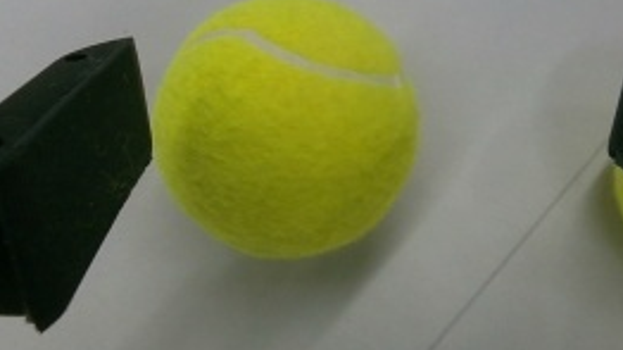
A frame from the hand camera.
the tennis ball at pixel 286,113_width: 6 centimeters
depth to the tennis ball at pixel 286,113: 10 centimeters
